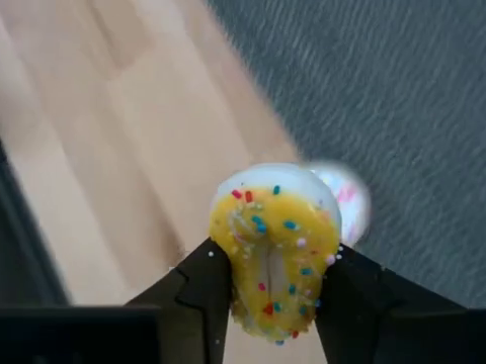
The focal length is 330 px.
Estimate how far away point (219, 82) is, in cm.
20.4
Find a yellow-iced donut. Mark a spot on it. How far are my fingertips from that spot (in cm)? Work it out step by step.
Where the fingertips would meet: pixel (267, 240), depth ≈ 10.9 cm
Yellow-iced donut: pixel (276, 251), depth ≈ 7.8 cm
Forward = object depth - fingertip depth = 7.8 - 10.9 = -3.1 cm
Right of the fingertips ≈ -0.1 cm
Down from the fingertips ≈ -0.3 cm
Straight-line distance = √(forward² + right² + down²) = √((-3.1)² + (-0.1)² + (-0.3)²) = 3.1 cm
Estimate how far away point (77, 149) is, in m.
0.226
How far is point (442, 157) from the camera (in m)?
0.173
